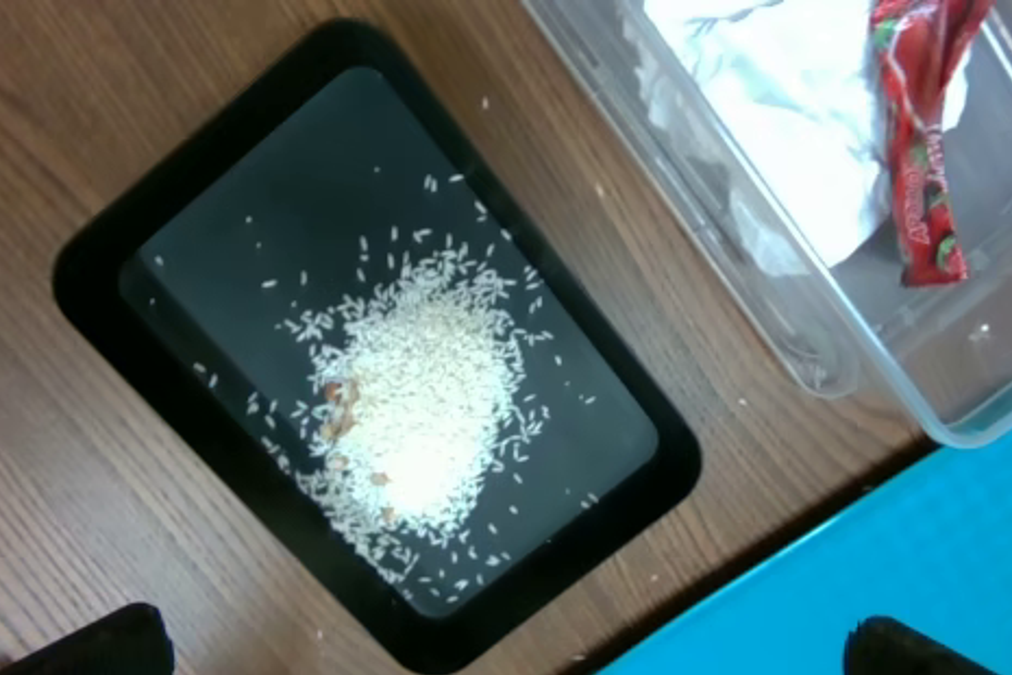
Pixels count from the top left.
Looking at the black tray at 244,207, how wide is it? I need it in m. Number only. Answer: 0.205
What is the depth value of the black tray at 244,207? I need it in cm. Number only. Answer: 34.2
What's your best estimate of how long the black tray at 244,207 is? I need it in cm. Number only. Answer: 29.6
